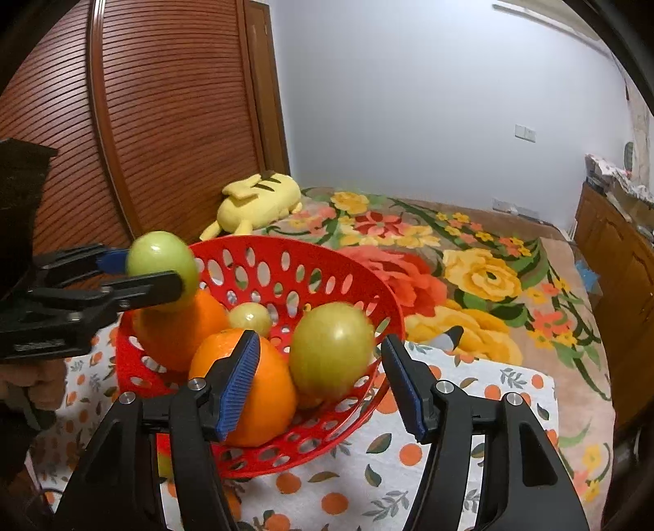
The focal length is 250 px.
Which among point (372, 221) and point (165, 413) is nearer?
point (165, 413)

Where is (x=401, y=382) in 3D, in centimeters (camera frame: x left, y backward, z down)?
(-3.1, -8.6, 4.2)

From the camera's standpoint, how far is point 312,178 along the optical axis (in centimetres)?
221.5

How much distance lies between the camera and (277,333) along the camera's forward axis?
278mm

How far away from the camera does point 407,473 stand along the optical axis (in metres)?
0.15

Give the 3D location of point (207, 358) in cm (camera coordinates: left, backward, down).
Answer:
(7.3, -14.3, 5.6)

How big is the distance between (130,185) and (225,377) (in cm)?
84.8

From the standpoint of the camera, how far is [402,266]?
805 mm

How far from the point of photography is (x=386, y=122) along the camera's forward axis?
1.61 m

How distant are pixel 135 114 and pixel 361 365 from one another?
929 millimetres

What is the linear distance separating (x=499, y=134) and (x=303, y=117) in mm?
1581

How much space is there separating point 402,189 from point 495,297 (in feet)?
4.80

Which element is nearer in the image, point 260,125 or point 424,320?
point 424,320

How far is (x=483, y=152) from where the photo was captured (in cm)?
138.7

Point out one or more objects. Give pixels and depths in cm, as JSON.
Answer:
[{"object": "floral blanket", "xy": [469, 277], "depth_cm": 72.8}, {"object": "yellow plush toy", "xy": [257, 199], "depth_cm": 94.6}, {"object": "orange-print cloth", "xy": [367, 469], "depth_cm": 15.8}, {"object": "red perforated basket", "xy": [286, 244], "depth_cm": 27.5}, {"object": "small green fruit", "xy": [248, 318], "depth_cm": 24.7}, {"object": "wooden louvred door", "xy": [163, 123], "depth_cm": 63.8}]

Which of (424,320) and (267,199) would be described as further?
(267,199)

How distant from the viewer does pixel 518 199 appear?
4.688 feet

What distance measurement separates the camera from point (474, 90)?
1.14m
